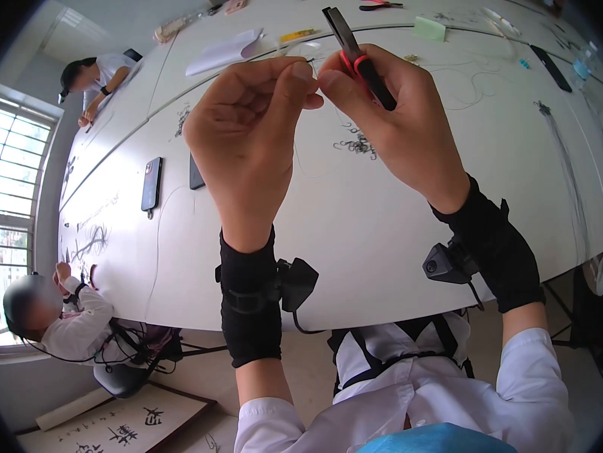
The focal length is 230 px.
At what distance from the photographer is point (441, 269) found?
7.20 inches

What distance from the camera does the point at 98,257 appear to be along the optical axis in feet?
1.902

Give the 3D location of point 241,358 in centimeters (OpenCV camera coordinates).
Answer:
(-8.3, 17.8, 27.0)

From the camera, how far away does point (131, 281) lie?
1.595 ft

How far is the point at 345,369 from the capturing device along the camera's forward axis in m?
0.457

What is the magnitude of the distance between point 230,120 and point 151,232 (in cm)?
47.4

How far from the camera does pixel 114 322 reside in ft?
2.027

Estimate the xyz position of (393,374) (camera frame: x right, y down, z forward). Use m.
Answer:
(0.168, 0.269, 0.335)

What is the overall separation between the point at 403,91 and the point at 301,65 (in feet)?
0.217

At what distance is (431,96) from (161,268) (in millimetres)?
554

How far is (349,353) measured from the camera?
1.513 feet

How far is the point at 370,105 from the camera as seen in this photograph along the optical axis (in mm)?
124

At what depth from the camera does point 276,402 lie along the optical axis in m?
0.208

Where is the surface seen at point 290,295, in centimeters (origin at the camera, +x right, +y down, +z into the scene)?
(-1.1, 7.2, 23.7)

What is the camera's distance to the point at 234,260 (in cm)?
19.2
